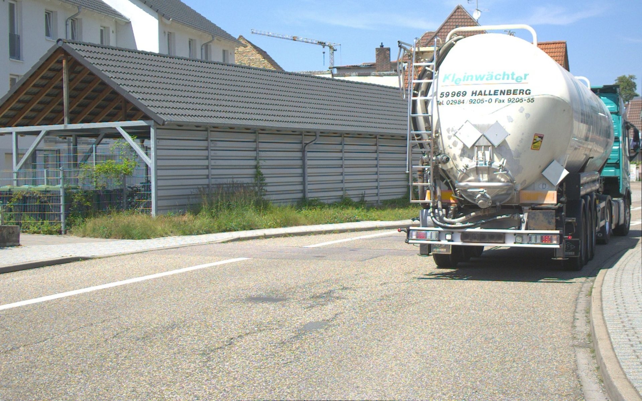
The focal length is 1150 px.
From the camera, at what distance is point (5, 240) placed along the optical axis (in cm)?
2180

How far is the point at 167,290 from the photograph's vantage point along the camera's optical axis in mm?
15711

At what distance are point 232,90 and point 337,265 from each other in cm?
1424

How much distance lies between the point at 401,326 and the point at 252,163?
66.6ft

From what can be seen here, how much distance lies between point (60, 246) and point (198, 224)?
17.7 feet

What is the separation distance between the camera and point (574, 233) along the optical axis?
18379 millimetres

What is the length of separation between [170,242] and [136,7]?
28.1 metres

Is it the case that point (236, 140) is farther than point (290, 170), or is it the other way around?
point (290, 170)

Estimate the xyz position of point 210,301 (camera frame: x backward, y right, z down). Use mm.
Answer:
(-14308, -1353, 1300)

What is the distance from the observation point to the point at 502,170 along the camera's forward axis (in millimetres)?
16618

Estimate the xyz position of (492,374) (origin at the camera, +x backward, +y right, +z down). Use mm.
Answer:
(-9195, 1395, 1421)

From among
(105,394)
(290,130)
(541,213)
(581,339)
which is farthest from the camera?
(290,130)

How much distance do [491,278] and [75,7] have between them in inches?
1260

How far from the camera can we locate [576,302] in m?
14.5

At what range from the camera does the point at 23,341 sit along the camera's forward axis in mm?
10750

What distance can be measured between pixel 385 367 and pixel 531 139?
26.3 feet

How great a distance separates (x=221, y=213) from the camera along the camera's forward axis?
2910 centimetres

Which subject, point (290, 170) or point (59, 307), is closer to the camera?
point (59, 307)

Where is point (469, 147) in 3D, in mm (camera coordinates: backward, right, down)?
(-16852, 2221, -719)

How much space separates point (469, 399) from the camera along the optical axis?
8.18m

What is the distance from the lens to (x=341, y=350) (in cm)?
1040

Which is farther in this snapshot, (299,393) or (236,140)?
(236,140)

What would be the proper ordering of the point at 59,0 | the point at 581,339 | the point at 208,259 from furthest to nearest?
the point at 59,0 → the point at 208,259 → the point at 581,339
